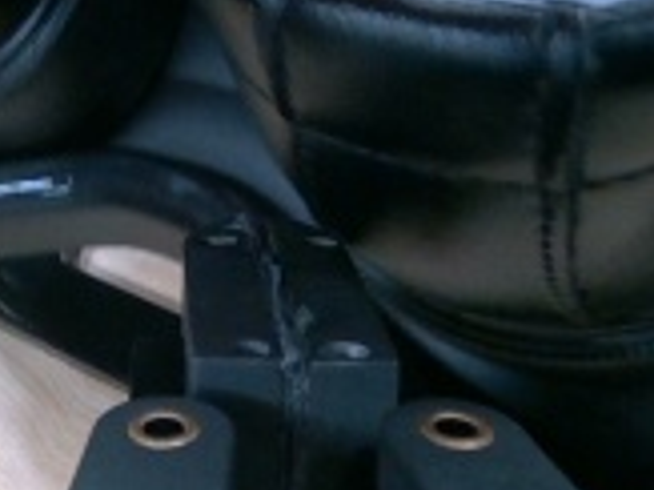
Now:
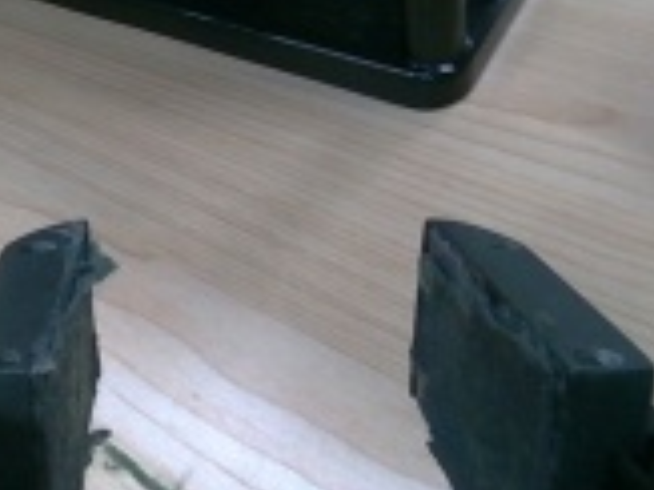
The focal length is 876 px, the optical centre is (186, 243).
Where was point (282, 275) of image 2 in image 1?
out of view
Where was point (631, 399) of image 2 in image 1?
on the gripper
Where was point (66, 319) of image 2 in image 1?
on the gripper
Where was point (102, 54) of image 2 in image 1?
out of view
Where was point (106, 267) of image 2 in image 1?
out of view
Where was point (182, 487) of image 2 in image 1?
out of view
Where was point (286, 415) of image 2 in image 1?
out of view
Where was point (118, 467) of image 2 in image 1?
out of view
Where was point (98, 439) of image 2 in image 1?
out of view
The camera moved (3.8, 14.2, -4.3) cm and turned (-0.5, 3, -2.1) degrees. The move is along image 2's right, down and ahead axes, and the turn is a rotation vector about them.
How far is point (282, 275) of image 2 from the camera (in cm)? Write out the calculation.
In image 1: out of view, so can't triangulate
Depth ≈ 22.4 cm
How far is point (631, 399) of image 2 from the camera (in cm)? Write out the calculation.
In image 1: it moves with the camera, so can't triangulate
Depth ≈ 7.1 cm
